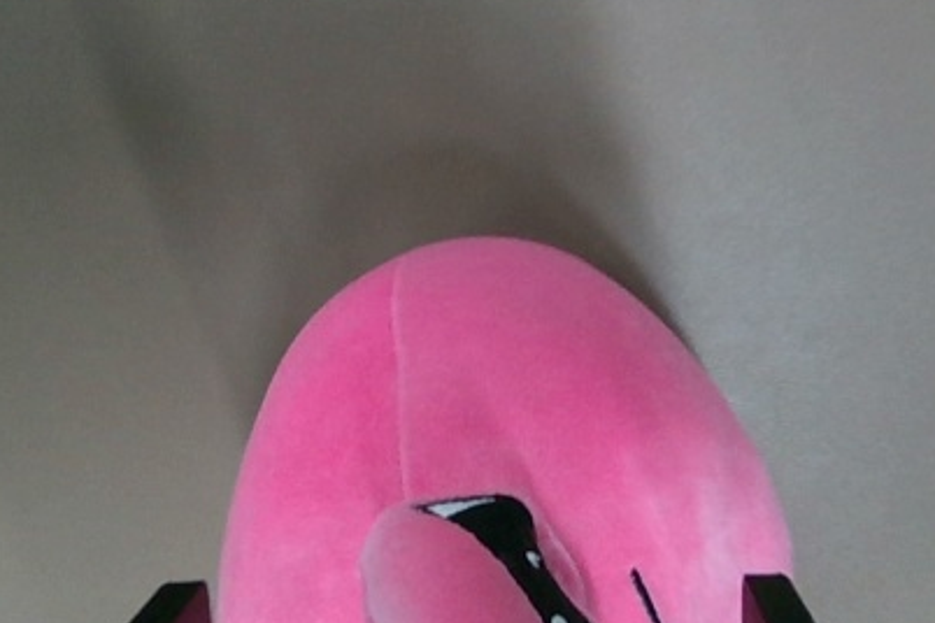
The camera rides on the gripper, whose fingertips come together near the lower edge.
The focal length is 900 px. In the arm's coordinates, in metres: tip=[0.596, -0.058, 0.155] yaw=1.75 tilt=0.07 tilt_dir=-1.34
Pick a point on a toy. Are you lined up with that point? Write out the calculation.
Toy: at (487, 403)
Going straight down, the gripper lands at: (479, 593)
Gap right in the picture ≈ -0.003 m
Gap up in the picture ≈ 0.025 m
Picture right, in the arm's axes = (cos(yaw), sin(yaw)) = (cos(1.75), sin(1.75)) = (-0.178, 0.984)
Picture up, in the arm's axes = (-sin(yaw), cos(yaw)) = (-0.984, -0.178)
Move = gap right × picture right + gap up × picture up = -0.003 × (-0.178, 0.984) + 0.025 × (-0.984, -0.178) = (-0.024, -0.007) m
New position = tip + move = (0.596, -0.058) + (-0.024, -0.007) = (0.572, -0.065) m
Length of the move = √((-0.024)² + (-0.007)²) = 0.025 m
Lined up (within 0.02 m)? 0.025 ≥ 0.02, so no
